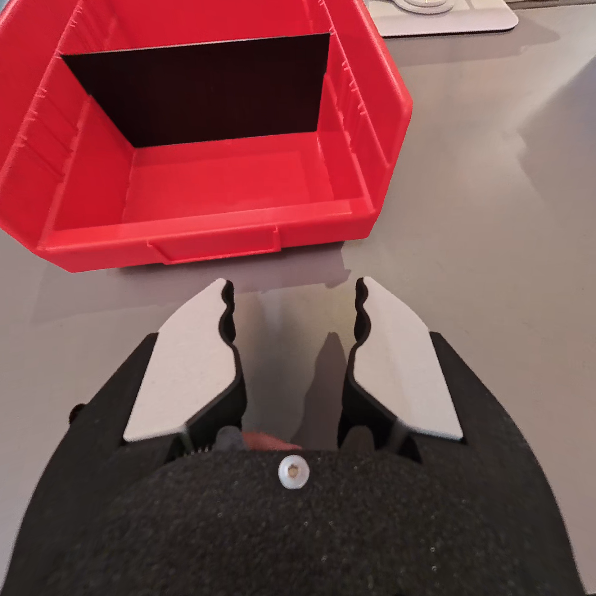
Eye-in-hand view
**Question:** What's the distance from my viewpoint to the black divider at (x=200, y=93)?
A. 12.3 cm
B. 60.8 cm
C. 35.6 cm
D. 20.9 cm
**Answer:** D.

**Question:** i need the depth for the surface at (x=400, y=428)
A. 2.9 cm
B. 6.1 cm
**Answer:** B.

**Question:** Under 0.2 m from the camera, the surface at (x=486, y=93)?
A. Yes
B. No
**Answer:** B.

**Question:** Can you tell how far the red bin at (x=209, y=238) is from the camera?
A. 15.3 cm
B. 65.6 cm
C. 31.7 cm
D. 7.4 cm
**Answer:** A.

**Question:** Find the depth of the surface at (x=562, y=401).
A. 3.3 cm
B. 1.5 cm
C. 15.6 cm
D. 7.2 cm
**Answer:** C.

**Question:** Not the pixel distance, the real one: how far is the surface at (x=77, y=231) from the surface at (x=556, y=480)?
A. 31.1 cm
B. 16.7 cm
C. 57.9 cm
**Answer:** A.

